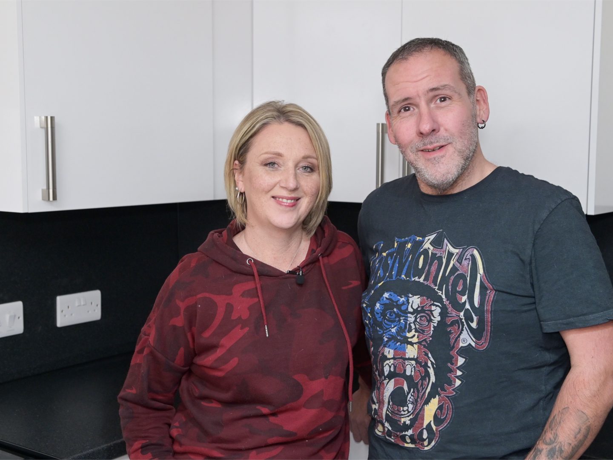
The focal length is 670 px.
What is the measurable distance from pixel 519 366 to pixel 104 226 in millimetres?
1451

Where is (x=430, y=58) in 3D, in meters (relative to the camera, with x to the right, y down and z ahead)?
(0.25, -0.35, 1.35)

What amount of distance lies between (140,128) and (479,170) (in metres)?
0.94

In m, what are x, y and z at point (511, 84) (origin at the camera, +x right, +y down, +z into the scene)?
(0.50, -0.36, 1.62)

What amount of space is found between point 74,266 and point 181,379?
859mm

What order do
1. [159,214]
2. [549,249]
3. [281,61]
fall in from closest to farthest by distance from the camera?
[549,249] → [281,61] → [159,214]

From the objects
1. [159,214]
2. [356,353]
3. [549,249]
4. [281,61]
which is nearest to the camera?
[549,249]

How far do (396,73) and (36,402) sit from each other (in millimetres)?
1266

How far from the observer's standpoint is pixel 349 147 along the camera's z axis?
6.33ft

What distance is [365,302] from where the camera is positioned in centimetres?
141

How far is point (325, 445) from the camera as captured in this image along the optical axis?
4.41 ft

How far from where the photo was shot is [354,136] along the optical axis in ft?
6.30

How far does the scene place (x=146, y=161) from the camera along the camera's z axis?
1.84 metres

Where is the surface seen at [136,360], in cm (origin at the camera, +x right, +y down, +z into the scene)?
(-35, 27, 138)

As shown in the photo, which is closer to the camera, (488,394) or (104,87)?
(488,394)

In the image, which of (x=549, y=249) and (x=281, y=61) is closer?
(x=549, y=249)

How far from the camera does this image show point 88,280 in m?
2.15

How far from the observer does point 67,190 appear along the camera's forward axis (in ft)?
5.38

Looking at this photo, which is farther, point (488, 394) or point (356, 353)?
point (356, 353)

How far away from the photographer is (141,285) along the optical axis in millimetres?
2337

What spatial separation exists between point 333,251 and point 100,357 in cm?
110

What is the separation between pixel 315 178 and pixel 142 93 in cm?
66

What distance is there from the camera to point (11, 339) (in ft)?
6.39
